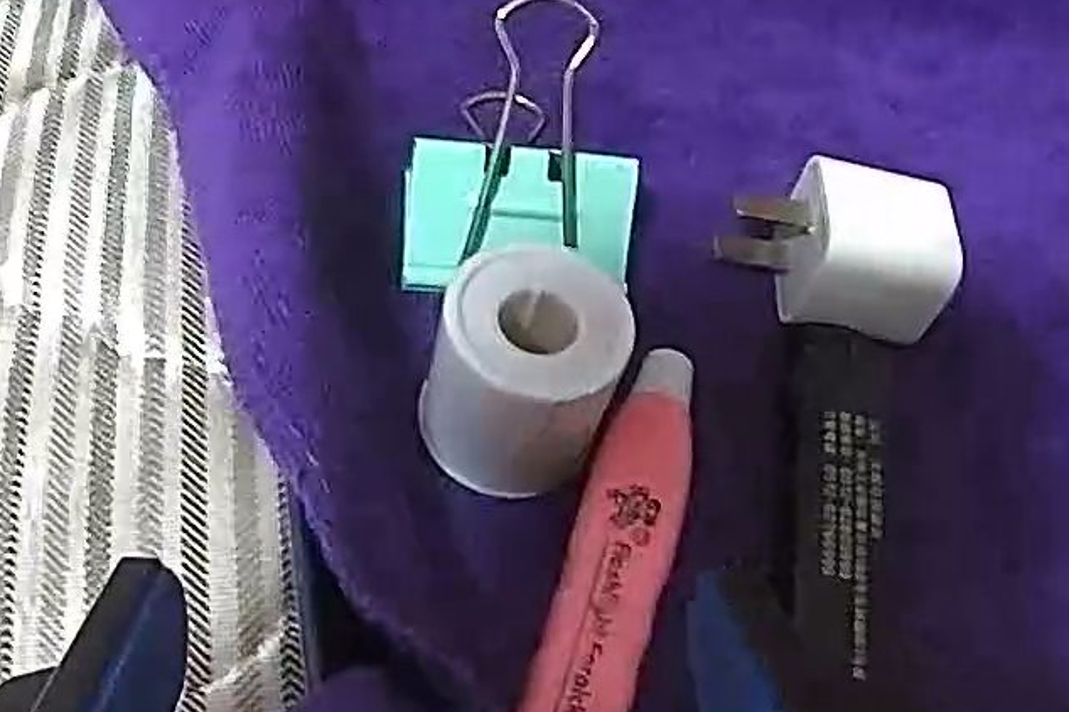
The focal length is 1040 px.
(1) The gripper is over the white charger and must go to the green binder clip. Which way across the image should it move, left or right?
Solution: left
(2) If you swept your gaze across the photo from one side edge to the other, which edge, left or right, should you start from to reach the purple towel at x=793, y=22 as late as possible?
Solution: left
(3) If the photo is rotated 90 degrees clockwise, which ends up farther left: the white charger or the grey tape roll?
Solution: the grey tape roll
(4) Supposing the image were spun a quarter turn twice, would the white charger lie to the right or left of the grey tape roll?
Solution: left
(5) Suppose you tipped the photo onto its side so its top edge faced right. Which of the grey tape roll or the green binder clip would sit nearer the right edge?
Solution: the green binder clip
